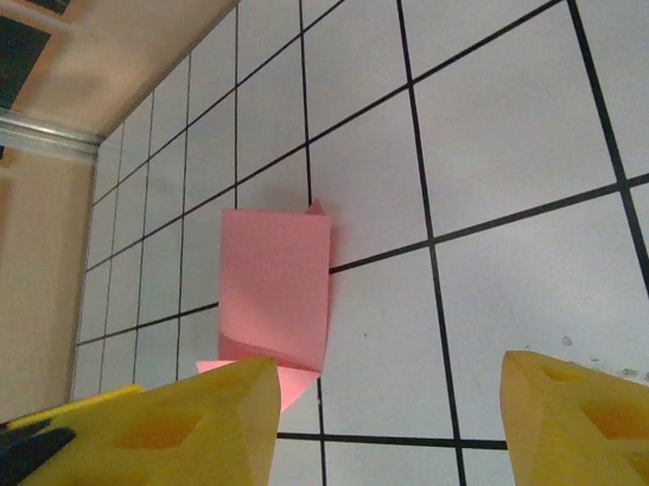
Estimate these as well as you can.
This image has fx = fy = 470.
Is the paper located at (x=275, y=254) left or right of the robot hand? left
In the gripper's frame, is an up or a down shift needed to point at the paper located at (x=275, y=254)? down
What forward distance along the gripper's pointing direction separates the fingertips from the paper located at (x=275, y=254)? 0.202 m
